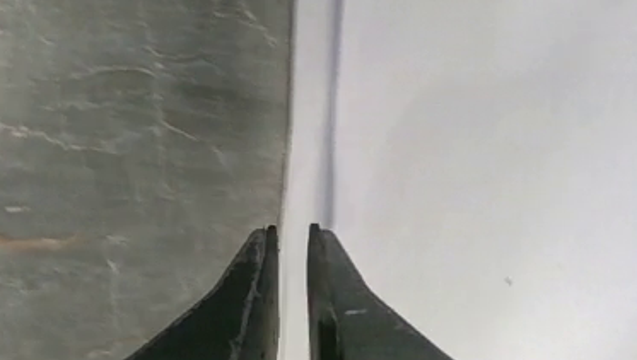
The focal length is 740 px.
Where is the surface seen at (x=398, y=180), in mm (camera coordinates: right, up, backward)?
(21, 0, -194)

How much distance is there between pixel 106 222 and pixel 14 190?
23mm

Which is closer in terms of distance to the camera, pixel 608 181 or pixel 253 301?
pixel 253 301

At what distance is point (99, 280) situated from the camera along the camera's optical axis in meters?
0.188

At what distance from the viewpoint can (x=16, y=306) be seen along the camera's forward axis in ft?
0.612

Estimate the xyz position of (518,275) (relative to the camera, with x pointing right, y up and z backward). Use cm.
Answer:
(5.7, -2.7, -21.4)

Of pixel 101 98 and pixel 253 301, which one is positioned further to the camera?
pixel 101 98

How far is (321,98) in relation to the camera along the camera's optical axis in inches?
7.07

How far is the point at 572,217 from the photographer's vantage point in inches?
8.27

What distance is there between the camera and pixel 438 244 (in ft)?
0.672

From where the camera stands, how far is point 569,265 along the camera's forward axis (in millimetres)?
217

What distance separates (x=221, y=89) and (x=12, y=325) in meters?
0.082

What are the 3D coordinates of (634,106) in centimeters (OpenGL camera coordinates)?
(8.4, 2.0, -19.9)

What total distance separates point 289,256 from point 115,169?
0.051 meters

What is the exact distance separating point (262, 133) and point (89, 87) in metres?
0.042

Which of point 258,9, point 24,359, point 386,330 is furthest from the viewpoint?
point 24,359

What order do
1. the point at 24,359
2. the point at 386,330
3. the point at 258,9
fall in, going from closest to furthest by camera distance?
the point at 386,330 → the point at 258,9 → the point at 24,359

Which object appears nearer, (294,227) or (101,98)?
(101,98)

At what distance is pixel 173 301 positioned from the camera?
19.5 centimetres

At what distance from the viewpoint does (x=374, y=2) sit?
172mm

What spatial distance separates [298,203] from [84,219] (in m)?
0.053

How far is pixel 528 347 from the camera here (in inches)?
8.93

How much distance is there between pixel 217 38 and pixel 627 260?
0.138m
